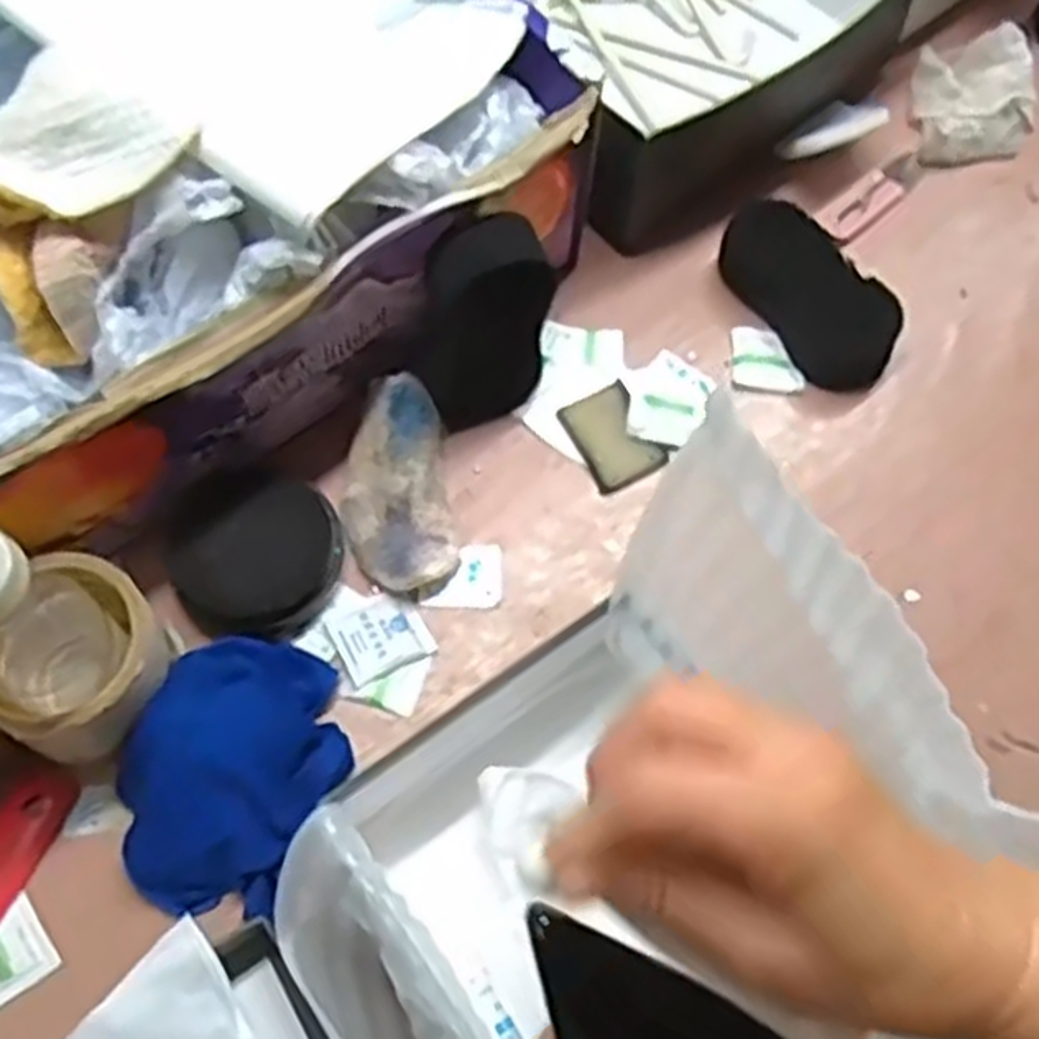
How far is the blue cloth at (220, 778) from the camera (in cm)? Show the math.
Endpoints: (245, 637), (247, 920)
Physical size ≈ 14.3 cm
Size in the image = √((247 - 245)² + (920 - 637)²) = 283 px
Focal length ≈ 1100 px
Distance from the camera = focal length · physical size / size in the image = 1100 · 14.3 / 283 = 55.6 cm
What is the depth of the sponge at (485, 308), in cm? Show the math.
Endpoints: (497, 212), (469, 428)
Physical size ≈ 12.4 cm
Size in the image = √((497 - 469)² + (428 - 212)²) = 218 px
Distance from the camera = focal length · physical size / size in the image = 1100 · 12.4 / 218 = 62.6 cm
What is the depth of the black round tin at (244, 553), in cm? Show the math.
Endpoints: (164, 553), (344, 553)
Physical size ≈ 9.9 cm
Size in the image = 344 - 164 = 180 px
Distance from the camera = focal length · physical size / size in the image = 1100 · 9.9 / 180 = 60.5 cm
